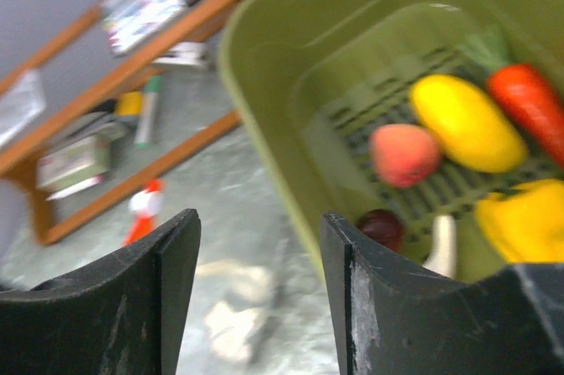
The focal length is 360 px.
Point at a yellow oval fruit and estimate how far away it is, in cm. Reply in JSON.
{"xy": [468, 123], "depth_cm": 34.0}
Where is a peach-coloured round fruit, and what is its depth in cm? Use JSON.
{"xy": [403, 154], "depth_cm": 34.8}
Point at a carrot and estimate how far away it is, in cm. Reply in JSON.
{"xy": [551, 124], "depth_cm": 33.0}
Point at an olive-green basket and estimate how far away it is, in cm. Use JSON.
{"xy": [271, 66], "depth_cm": 42.1}
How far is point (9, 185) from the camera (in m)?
0.640
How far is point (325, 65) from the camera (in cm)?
46.9
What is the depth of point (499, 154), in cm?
33.3
